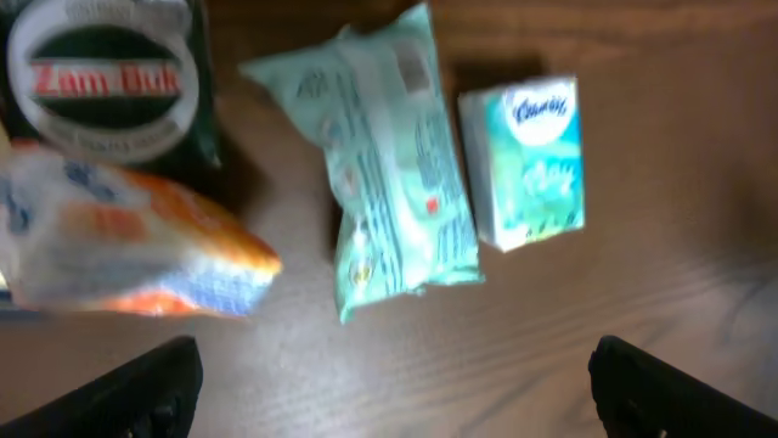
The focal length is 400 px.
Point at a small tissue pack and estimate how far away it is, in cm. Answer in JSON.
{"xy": [524, 161], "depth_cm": 17.6}
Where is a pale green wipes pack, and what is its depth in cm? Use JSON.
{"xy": [395, 183], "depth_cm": 15.5}
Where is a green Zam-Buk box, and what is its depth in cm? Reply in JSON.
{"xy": [110, 79], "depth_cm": 12.9}
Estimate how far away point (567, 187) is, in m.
0.19
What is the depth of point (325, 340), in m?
0.20
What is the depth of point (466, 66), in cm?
19.0
